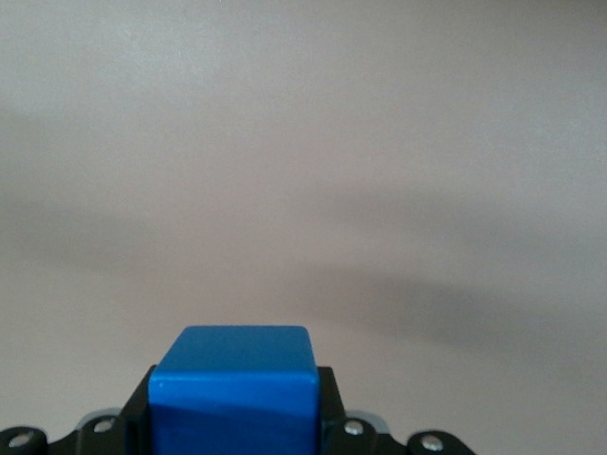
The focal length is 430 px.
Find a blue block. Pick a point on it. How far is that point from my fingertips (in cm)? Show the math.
Where the fingertips would meet: at (244, 390), depth: about 16.4 cm
Blue block: at (233, 390), depth: about 12.5 cm
Ahead = object depth - fingertip depth = 12.5 - 16.4 = -3.9 cm
Right of the fingertips: about -0.1 cm
Down from the fingertips: about -1.4 cm
Total distance = sqrt(ahead^2 + right^2 + down^2) = sqrt((-3.9)^2 + (-0.1)^2 + (-1.4)^2) = 4.1 cm
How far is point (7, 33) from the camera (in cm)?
38.2
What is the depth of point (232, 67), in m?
0.37
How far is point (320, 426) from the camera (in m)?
0.13
